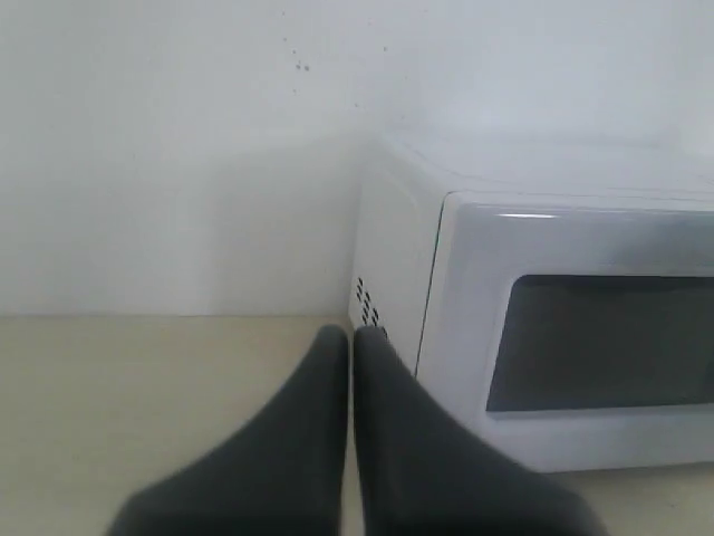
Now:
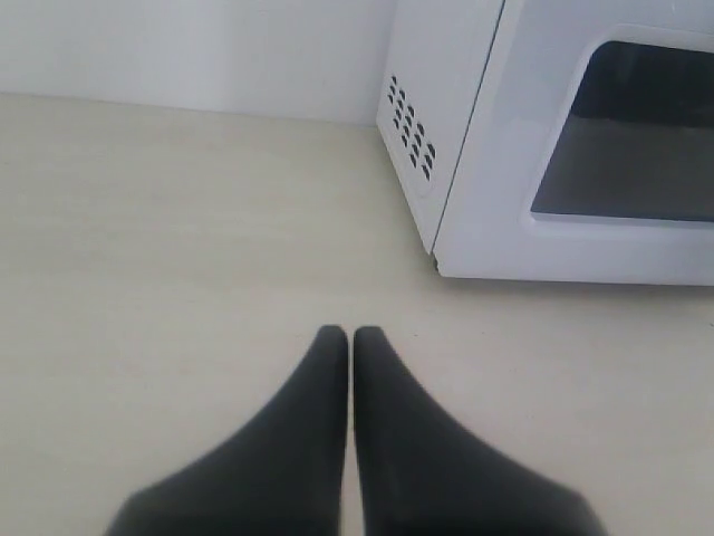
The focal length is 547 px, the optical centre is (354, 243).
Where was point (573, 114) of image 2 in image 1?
[507, 327]
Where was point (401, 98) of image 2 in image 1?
[367, 300]
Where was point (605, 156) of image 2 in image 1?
[542, 358]
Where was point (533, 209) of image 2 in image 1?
[488, 408]
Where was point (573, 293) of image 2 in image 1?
hidden
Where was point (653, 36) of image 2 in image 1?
[560, 266]
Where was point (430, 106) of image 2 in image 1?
[390, 314]
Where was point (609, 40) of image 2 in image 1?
[525, 274]
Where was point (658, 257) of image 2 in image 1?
[609, 442]
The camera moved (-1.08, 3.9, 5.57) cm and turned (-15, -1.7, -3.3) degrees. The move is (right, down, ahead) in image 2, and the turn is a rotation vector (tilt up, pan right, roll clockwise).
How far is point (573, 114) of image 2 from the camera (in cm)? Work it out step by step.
In image 1: (507, 327)
Lens distortion: small
With the camera's turn undone = (507, 327) rotated by (15, 1.7, 3.3) degrees = (522, 192)
Shift in y = 192 - 114 = 78 px
Pixels from centre = 192 - 243 = -51 px
Depth = (focal length * move down - pixels from centre * move ahead) / shift = (547 * 3.9 - (-51) * 5.57) / 78 = (2133.3 - (-284.07)) / 78 = 2417.37 / 78 = 31.0 cm
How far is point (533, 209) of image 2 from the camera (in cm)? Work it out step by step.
In image 1: (488, 408)
Lens distortion: small
With the camera's turn undone = (488, 408) rotated by (15, 1.7, 3.3) degrees = (494, 268)
Shift in y = 268 - 209 = 59 px
Pixels from centre = 268 - 243 = 25 px
Depth = (focal length * move down - pixels from centre * move ahead) / shift = (547 * 3.9 - 25 * 5.57) / 59 = (2133.3 - 139.25) / 59 = 1994.05 / 59 = 33.8 cm
